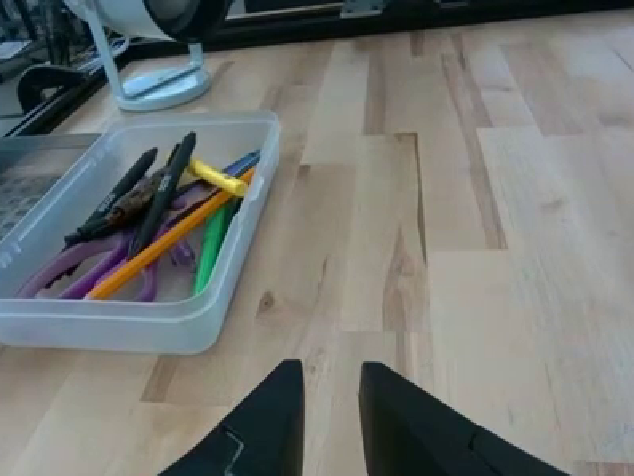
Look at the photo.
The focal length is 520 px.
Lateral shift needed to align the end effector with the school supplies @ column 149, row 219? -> 9.0 centimeters left
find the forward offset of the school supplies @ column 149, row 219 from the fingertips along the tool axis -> approximately 20.4 centimeters
